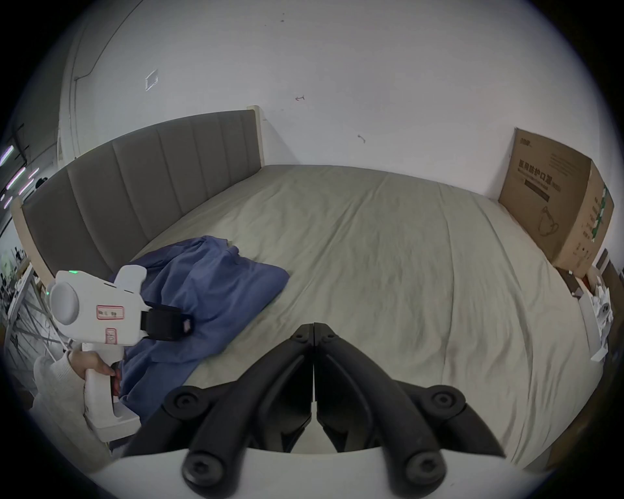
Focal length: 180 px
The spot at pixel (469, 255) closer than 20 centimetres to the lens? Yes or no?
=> No.
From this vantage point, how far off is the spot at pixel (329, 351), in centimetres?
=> It's roughly 7.6 centimetres from the lens.
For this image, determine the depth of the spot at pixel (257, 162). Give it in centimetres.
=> Estimated at 95.0 centimetres.
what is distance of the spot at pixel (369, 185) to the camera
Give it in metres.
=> I'd estimate 0.696 metres.
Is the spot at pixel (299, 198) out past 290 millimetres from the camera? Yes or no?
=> Yes.
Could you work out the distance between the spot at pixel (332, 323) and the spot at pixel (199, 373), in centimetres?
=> 21.1 centimetres or so.
